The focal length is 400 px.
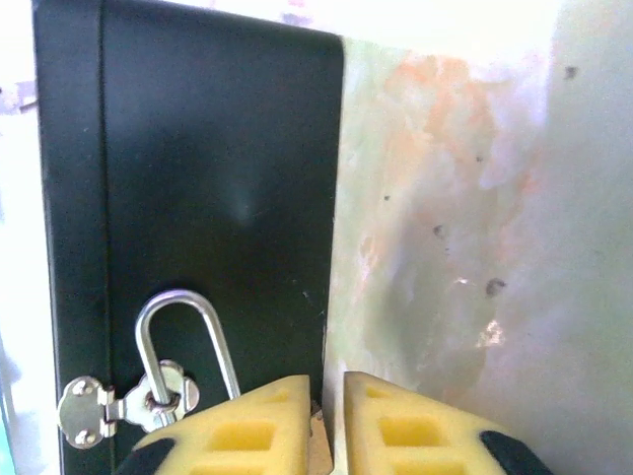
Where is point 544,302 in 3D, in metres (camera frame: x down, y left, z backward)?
(0.011, -0.037, -0.063)

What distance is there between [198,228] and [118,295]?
0.031 m

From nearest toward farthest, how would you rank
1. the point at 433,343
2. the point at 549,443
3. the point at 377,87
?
the point at 549,443, the point at 433,343, the point at 377,87

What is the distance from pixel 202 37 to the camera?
0.113m

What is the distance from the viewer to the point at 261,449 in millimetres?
69

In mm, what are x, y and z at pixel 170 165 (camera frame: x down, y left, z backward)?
(-21, 44, -119)

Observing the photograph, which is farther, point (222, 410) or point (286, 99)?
point (286, 99)

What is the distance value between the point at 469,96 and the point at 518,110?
1.3 centimetres

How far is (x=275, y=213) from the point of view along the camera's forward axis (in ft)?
0.438

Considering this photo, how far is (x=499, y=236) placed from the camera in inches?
2.82

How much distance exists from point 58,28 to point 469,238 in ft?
0.362

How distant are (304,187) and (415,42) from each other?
0.190 ft

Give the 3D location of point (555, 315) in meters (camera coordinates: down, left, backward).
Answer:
(0.012, -0.038, -0.061)

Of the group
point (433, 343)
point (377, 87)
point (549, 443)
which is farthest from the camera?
point (377, 87)

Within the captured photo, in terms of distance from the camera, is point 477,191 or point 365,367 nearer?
point 477,191

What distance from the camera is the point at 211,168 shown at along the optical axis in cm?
12.3

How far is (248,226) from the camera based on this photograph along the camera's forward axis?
13.1 centimetres

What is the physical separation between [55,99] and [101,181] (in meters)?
0.023

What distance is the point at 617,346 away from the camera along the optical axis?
53mm

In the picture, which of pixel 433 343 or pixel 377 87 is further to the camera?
pixel 377 87

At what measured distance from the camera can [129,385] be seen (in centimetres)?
12.5

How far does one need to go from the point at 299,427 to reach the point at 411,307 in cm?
4.2

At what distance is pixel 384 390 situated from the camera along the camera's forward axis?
0.080 meters
